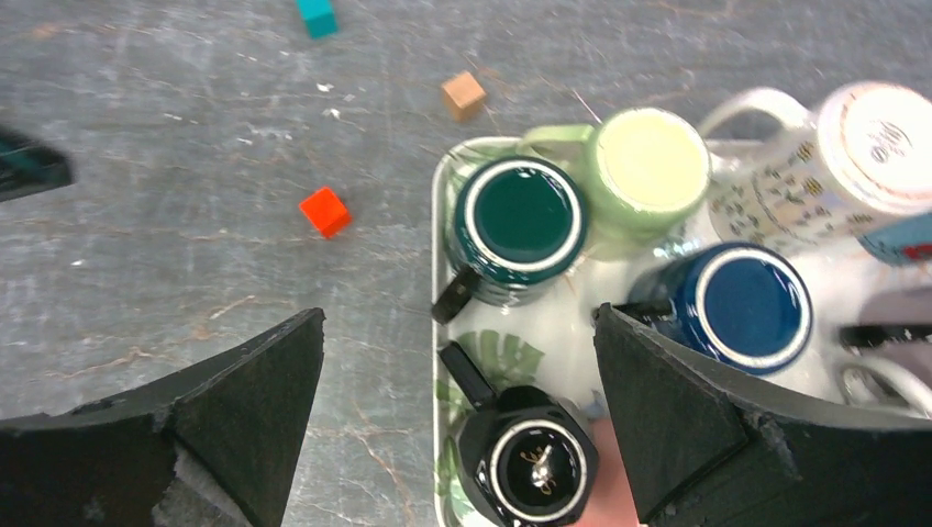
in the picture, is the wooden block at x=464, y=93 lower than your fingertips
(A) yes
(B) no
B

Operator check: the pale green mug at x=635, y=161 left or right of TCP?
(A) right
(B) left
A

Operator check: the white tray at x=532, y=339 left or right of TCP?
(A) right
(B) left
A

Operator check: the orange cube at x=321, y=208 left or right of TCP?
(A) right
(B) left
B

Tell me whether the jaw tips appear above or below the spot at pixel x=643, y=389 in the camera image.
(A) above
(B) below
A

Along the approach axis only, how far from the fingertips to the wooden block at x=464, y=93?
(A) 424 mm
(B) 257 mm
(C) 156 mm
B

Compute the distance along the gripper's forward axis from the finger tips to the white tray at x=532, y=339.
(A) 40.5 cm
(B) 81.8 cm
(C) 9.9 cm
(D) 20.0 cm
C

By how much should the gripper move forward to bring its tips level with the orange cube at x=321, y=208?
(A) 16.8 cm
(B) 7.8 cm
A

